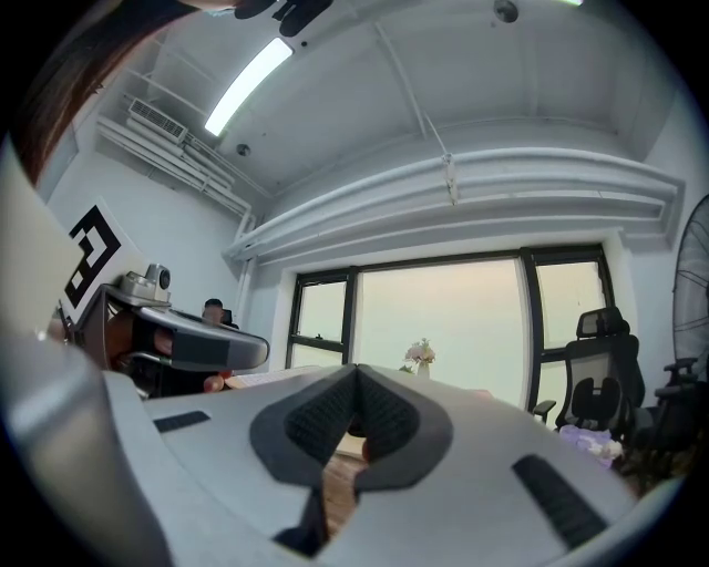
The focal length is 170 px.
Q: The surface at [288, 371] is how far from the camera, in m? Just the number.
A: 1.114
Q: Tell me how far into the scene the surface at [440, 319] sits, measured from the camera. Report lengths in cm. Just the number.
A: 140.9
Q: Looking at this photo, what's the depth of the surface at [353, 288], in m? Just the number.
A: 1.833
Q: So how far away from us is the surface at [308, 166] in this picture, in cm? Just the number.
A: 217.6
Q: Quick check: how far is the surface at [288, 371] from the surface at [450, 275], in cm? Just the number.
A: 161.4
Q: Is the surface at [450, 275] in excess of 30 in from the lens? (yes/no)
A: yes
